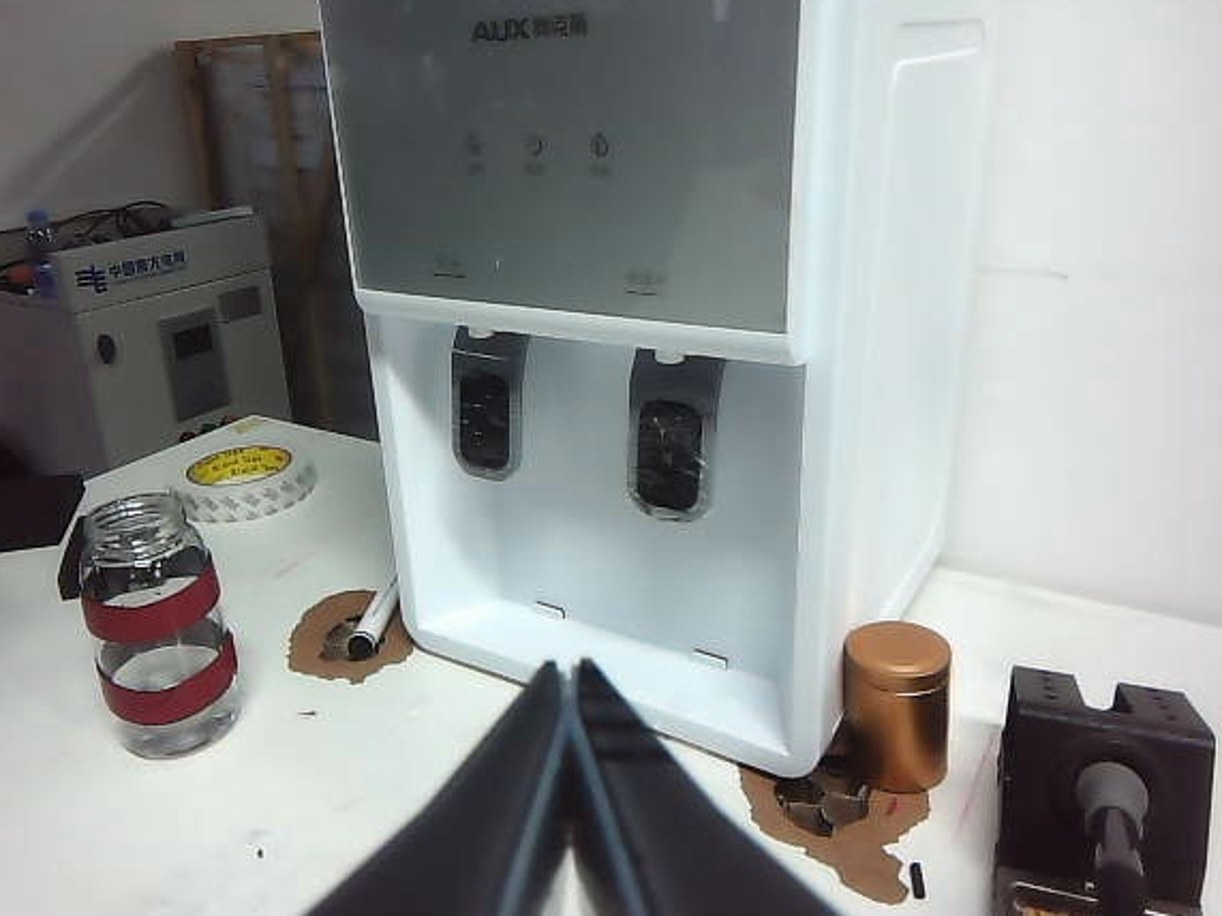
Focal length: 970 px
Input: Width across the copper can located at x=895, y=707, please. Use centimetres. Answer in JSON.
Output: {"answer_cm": 4.5}
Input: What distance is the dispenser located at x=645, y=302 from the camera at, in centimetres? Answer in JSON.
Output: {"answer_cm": 39.6}
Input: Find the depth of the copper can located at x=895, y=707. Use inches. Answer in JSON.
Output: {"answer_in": 17.4}
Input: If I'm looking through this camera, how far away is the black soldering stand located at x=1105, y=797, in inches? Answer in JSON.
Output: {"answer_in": 13.5}
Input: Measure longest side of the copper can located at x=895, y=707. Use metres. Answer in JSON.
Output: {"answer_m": 0.077}
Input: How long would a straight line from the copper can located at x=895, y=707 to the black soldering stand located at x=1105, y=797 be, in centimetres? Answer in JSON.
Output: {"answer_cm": 10.5}
